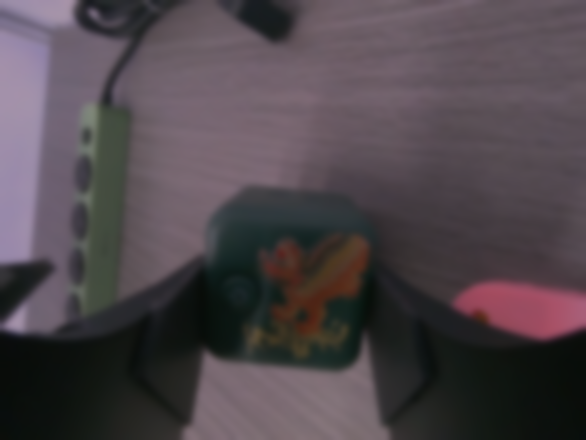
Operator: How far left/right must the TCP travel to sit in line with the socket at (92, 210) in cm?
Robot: 18.1 cm to the left to line up with the socket at (92, 210).
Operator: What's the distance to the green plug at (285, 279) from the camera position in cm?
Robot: 11.2 cm.
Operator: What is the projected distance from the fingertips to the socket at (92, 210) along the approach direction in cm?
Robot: About 13.0 cm, forward only.
